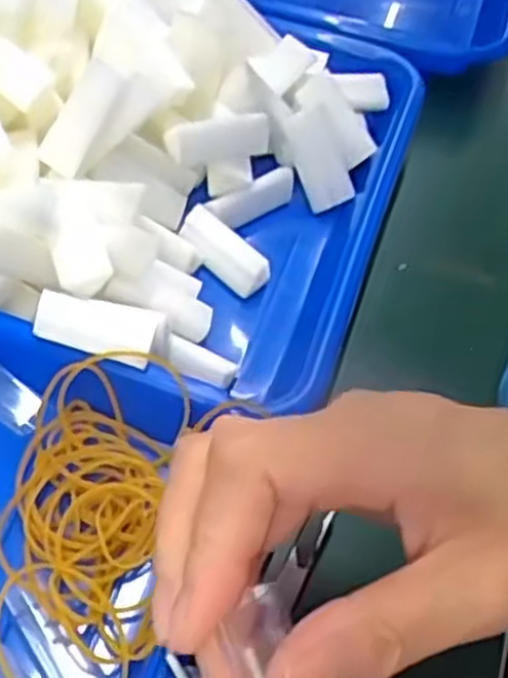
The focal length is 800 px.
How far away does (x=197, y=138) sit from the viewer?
0.36m

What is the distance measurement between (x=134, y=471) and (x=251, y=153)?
6.43 inches

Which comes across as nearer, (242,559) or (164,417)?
(242,559)

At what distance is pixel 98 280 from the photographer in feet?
1.01

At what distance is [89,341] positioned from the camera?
29.5 cm

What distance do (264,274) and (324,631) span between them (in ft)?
0.68

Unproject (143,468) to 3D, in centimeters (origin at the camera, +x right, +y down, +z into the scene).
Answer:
(-4.2, 5.0, 29.5)

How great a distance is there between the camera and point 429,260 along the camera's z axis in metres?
0.41

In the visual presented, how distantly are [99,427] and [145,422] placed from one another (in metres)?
0.02

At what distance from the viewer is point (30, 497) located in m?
0.29

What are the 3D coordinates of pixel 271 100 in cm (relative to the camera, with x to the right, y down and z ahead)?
(0.6, -10.9, 39.4)

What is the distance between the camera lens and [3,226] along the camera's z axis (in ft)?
0.96

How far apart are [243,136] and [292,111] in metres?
0.04

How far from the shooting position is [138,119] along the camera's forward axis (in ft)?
1.16

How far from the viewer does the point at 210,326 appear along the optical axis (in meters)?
0.34

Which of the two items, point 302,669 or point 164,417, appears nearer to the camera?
point 302,669

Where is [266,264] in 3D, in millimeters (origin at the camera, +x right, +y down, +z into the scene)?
(4, -31, 361)

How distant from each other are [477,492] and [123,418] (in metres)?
0.15

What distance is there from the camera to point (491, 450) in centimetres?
20.4

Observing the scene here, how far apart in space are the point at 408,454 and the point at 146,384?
13.7 cm
